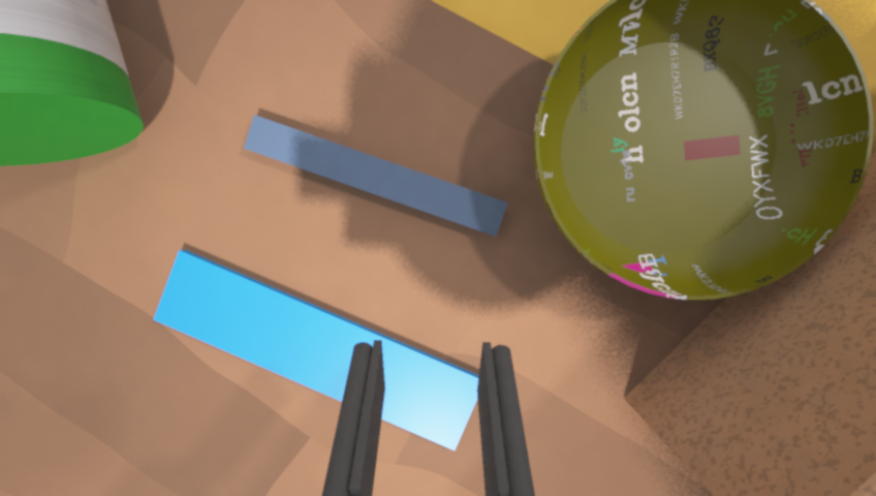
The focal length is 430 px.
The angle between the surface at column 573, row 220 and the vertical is 48 degrees.
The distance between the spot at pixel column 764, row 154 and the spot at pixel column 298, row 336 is 17.1 centimetres.
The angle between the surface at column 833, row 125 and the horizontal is 68 degrees.
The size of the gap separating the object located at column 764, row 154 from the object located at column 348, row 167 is 1.5 centimetres.
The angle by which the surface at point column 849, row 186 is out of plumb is 2 degrees.
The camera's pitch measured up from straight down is 5 degrees.
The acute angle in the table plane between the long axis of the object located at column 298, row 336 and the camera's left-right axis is 23 degrees.
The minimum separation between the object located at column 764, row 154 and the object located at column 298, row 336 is 5.7 centimetres.
